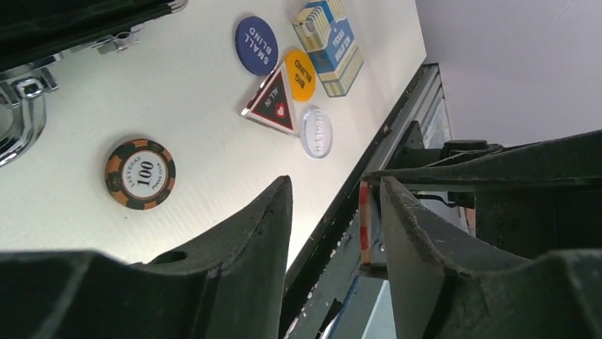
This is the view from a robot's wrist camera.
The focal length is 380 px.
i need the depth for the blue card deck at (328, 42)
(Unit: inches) 14.6 inches
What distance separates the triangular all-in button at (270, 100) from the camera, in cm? 31.9 centimetres
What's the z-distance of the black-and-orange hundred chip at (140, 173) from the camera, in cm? 21.4 centimetres
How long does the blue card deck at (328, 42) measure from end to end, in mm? 97 millimetres
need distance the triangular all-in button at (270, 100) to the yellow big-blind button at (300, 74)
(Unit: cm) 5.3 centimetres
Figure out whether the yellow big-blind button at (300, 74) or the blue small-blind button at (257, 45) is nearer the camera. the blue small-blind button
